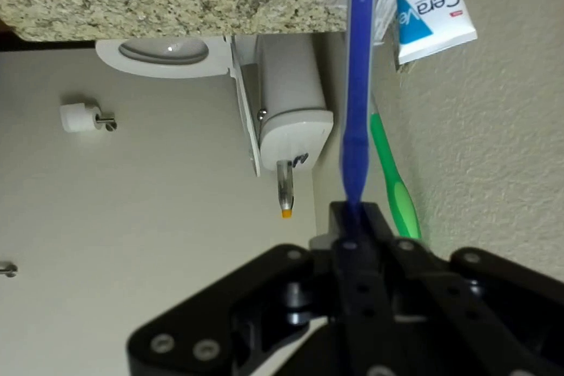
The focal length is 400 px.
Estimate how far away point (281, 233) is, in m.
1.701
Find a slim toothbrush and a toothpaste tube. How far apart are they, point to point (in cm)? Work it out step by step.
Slim toothbrush: at (401, 203), depth ≈ 54.3 cm
Toothpaste tube: at (435, 22), depth ≈ 31.6 cm
Difference across the image ≈ 16.1 cm
Depth difference = 54.3 - 31.6 = 22.7 cm
Straight-line distance = √(difference across the image² + depth difference²) = √(16.1² + 22.7²) = 27.8 cm
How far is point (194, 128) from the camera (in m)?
1.789
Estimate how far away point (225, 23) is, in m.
0.578
